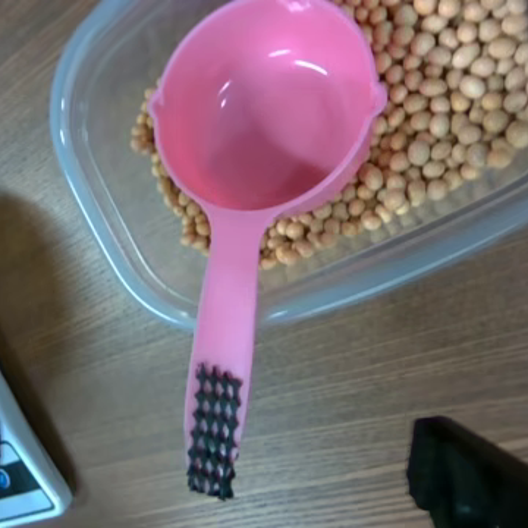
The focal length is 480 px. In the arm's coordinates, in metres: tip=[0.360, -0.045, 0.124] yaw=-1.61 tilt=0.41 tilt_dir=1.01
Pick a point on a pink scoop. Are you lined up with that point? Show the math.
Pink scoop: pixel (270, 97)
Spot straight below the gripper: (282, 330)
Offset right in the picture ~ -0.015 m
Offset up in the picture ~ 0.074 m
Picture right, in the arm's axes = (cos(yaw), sin(yaw)) = (cos(-1.61), sin(-1.61)) = (-0.039, -0.999)
Picture up, in the arm's axes = (-sin(yaw), cos(yaw)) = (0.999, -0.039)
Move = offset right * picture right + offset up * picture up = -0.015 * (-0.039, -0.999) + 0.074 * (0.999, -0.039) = (0.075, 0.012) m
Goal = tip + move = (0.360, -0.045) + (0.075, 0.012) = (0.435, -0.033) m
Distance to move = sqrt(0.075**2 + 0.012**2) = 0.076 m
Lined up (within 0.02 m)? 0.076 >= 0.02, so no
